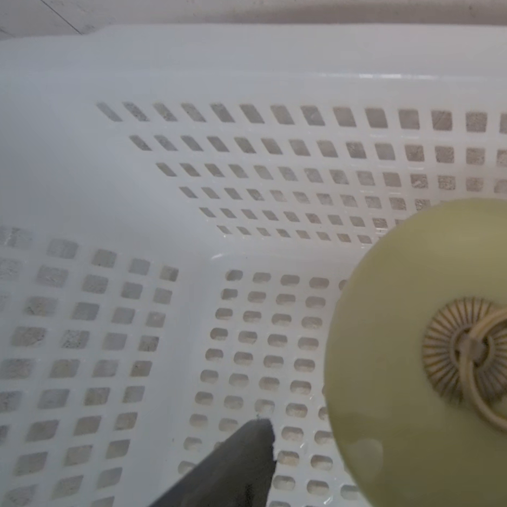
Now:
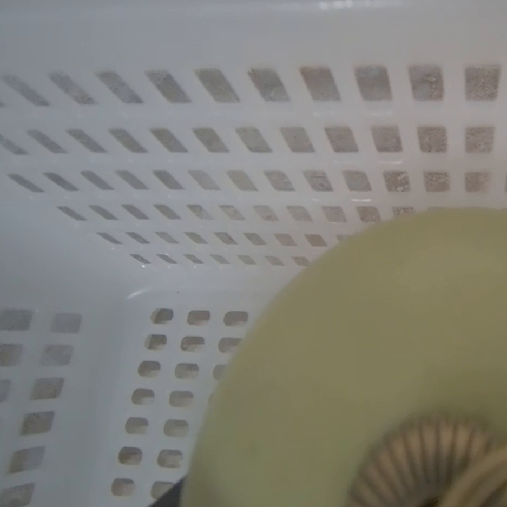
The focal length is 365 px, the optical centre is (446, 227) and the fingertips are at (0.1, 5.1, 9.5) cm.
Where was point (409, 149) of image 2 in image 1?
[429, 160]
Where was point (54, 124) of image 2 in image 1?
[201, 133]
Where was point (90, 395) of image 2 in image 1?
[181, 329]
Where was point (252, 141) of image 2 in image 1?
[326, 150]
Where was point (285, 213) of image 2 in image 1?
[339, 200]
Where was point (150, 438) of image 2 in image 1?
[224, 364]
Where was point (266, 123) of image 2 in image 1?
[338, 139]
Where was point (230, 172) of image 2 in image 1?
[307, 169]
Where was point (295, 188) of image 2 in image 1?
[349, 182]
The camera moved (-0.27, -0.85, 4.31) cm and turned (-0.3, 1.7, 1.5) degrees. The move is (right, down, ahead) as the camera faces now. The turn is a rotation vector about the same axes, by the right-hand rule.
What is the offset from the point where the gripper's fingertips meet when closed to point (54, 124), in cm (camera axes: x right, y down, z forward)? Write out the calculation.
In image 1: (201, 133)
Lens distortion: small
Without the rotation = (201, 133) rotated by (0.3, -1.7, -1.5) degrees = (182, 136)
Parallax in x = 182 - 54 = 128 px
Pixels from centre = 182 - 446 = -264 px
Depth = (focal length * move right - pixels from centre * move ahead) / parallax = (365 * (-0.27) - (-264) * 4.31) / 128 = (-98.55 - (-1137.84)) / 128 = 1039.29 / 128 = 8.1 cm
Right of the camera = (x - centre x) * depth / focal length = (54 - 446) * 8.1 / 365 = -8.7 cm
Down from the camera = (y - centre y) * depth / focal length = (124 - 227) * 8.1 / 365 = -2.3 cm
Offset = (right, down, depth) - fingertips = (-8.7, -2.3, 8.1) - (0.1, 5.1, 9.5) = (-8.8, -7.4, -1.4) cm
Between the fingers? no
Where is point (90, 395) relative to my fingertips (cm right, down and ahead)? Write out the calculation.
In image 1: (181, 329)
Lens distortion: small
Without the rotation = (181, 329) rotated by (0.3, -1.7, -1.5) degrees = (167, 336)
Parallax in x = 167 - 90 = 77 px
Pixels from centre = 167 - 446 = -279 px
Depth = (focal length * move right - pixels from centre * move ahead) / parallax = (365 * (-0.27) - (-279) * 4.31) / 77 = (-98.55 - (-1202.49)) / 77 = 1103.94 / 77 = 14.3 cm
Right of the camera ~ -14.0 cm
Down from the camera ~ 6.1 cm
Offset = (right, down, depth) - fingertips = (-14.0, 6.1, 14.3) - (0.1, 5.1, 9.5) = (-14.1, 1.0, 4.8) cm
Between the fingers? no
